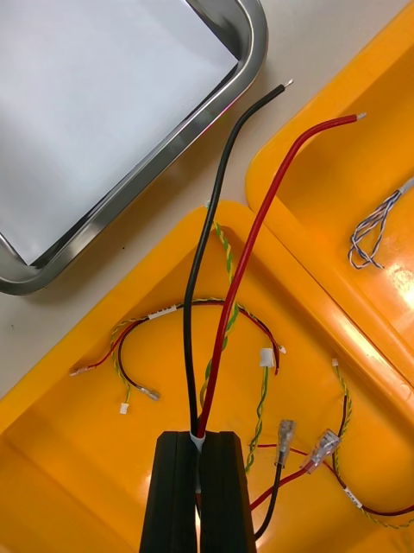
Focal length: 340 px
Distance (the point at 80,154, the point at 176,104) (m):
0.078
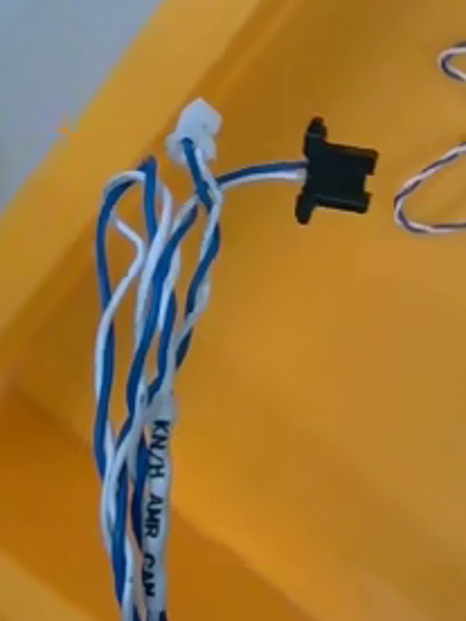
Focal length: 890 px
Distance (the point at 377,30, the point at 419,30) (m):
0.011
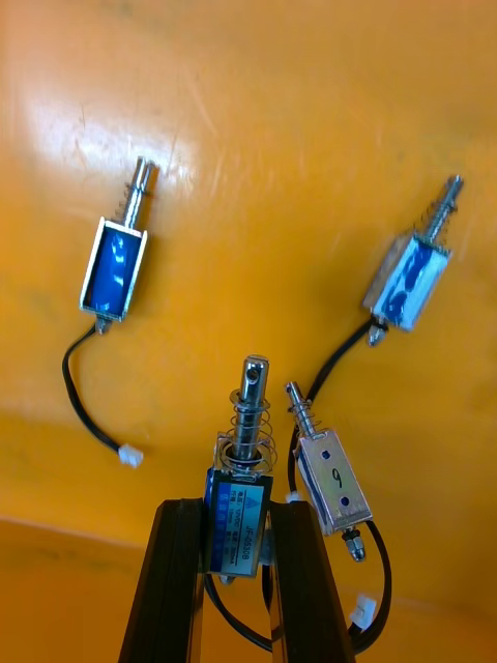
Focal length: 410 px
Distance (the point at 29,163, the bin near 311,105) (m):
0.095
